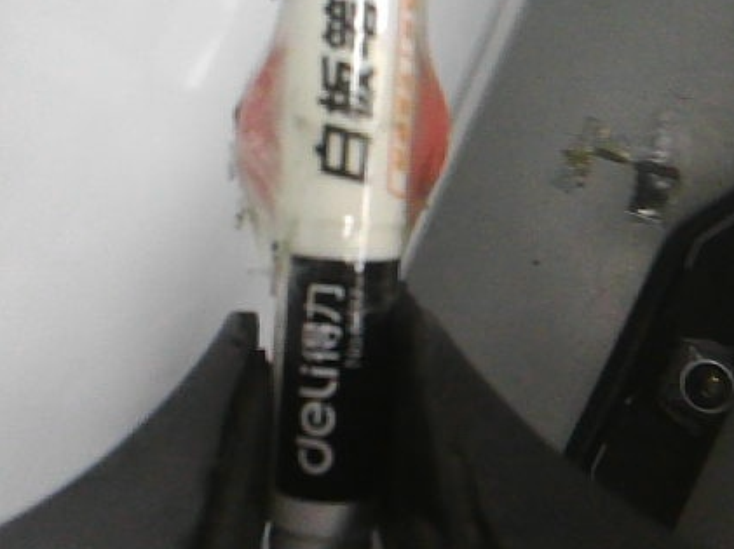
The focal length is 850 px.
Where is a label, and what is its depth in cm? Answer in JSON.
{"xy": [333, 408], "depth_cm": 10.4}
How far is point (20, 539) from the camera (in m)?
0.07
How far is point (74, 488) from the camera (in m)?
0.08
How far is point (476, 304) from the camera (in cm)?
105.9
